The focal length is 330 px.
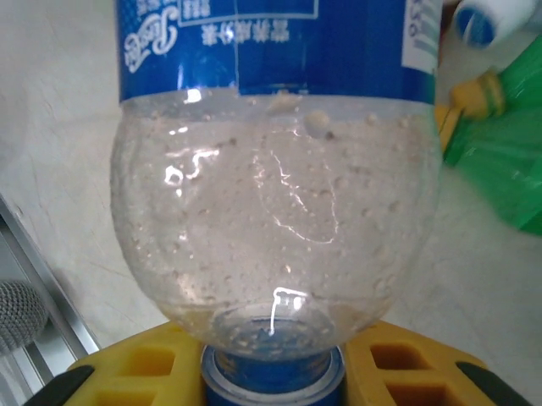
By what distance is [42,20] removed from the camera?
1.102 feet

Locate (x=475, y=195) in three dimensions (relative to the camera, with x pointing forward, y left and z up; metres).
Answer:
(0.185, -0.117, 0.005)

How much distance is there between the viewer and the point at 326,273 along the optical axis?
2.20 inches

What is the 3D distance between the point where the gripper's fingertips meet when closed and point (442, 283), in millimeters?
127

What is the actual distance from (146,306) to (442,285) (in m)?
0.183

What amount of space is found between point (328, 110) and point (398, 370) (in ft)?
0.158

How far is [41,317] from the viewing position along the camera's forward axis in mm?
223

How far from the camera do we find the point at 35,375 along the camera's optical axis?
232 mm

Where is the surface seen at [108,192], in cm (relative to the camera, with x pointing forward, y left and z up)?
(25.6, 12.2, 0.9)

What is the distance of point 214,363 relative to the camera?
0.215ft

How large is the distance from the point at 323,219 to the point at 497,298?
166mm

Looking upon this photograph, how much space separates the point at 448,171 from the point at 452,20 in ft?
0.278

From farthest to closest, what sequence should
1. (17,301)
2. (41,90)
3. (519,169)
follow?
(41,90)
(17,301)
(519,169)

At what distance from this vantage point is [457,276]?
0.177 metres

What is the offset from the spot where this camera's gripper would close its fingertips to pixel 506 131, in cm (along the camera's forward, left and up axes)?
(5.5, -10.6, 6.8)

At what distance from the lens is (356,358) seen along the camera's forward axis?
64 mm

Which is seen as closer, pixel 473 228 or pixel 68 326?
pixel 473 228

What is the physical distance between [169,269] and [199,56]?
36 mm

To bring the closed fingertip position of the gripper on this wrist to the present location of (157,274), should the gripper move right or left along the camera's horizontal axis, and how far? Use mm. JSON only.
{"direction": "left", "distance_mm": 21}

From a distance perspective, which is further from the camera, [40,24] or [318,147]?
[40,24]

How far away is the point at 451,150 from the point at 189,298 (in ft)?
0.485

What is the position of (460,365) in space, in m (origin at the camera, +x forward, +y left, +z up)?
(0.061, -0.036, -0.030)

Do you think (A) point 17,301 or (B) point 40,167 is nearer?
(A) point 17,301

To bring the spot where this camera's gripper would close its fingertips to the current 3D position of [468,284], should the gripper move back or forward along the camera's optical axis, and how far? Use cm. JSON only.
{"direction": "forward", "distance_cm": 8.2}

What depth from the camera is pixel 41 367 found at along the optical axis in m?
0.232

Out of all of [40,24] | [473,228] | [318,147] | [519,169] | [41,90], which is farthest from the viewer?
[40,24]

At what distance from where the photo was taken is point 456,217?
0.607ft
